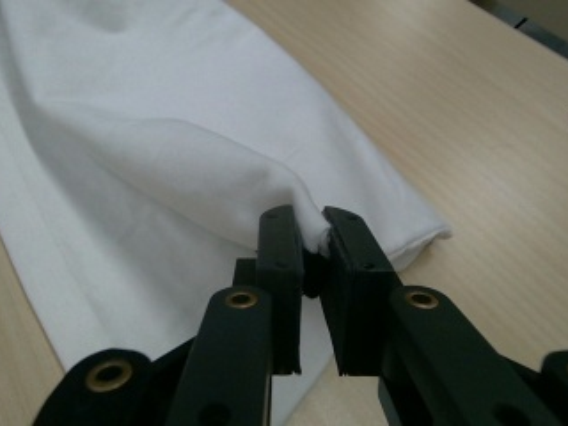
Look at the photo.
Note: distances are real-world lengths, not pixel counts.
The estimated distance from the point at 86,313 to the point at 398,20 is 363 millimeters.
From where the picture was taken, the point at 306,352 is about 158 millimeters away.
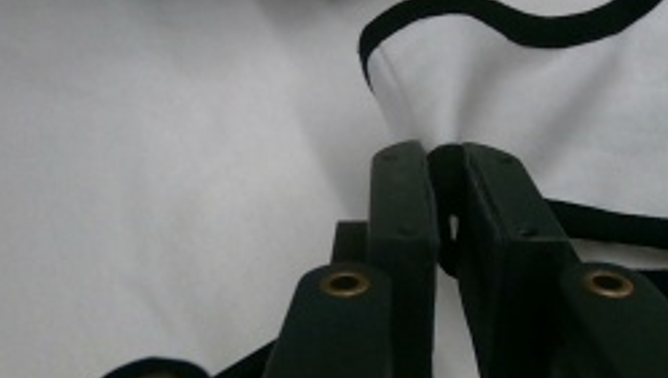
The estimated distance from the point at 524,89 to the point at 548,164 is 27 millimeters.
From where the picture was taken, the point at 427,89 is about 151 millimeters away.
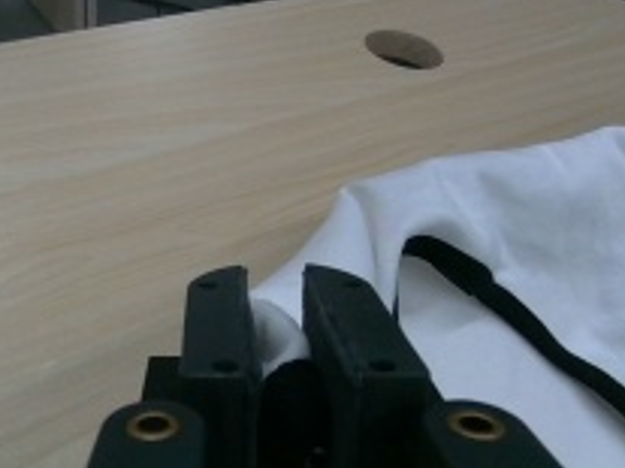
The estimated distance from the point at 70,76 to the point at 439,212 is 211 millimeters.
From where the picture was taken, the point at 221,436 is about 77 millimeters away.
